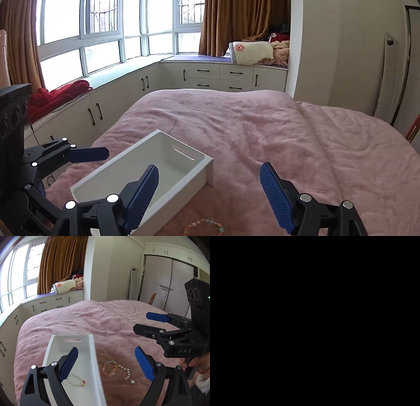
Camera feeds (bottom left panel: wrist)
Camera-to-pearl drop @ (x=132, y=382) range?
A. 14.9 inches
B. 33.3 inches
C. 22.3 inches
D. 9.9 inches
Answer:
D
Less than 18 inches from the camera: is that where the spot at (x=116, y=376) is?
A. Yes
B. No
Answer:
A
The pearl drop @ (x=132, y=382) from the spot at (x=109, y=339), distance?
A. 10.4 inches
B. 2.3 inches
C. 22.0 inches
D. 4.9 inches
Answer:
A
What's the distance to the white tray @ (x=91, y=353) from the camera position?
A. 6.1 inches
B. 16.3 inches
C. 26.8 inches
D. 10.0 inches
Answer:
D
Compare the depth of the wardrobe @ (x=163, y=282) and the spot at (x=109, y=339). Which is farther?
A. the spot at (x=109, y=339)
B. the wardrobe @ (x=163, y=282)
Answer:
B
